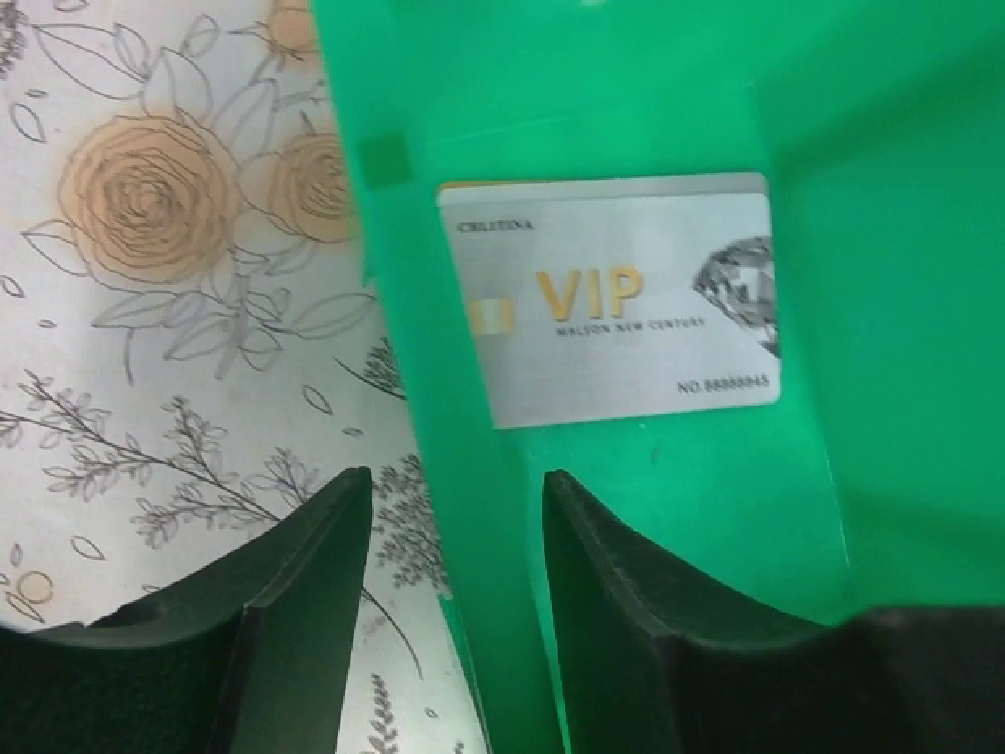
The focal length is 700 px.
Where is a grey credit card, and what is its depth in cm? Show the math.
Pixel: (614, 271)
Edge pixels: (601, 182), (621, 417)
Size in the image = √((621 − 601)² + (417 − 182)²) = 236 px
Actual size ≈ 5.8 cm
Distance from the camera = focal length × actual size / size in the image = 700 × 5.8 / 236 = 17.2 cm
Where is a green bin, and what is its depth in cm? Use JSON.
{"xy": [934, 478], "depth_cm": 14.6}
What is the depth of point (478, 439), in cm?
10.9
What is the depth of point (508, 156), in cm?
16.6
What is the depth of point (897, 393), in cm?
15.1
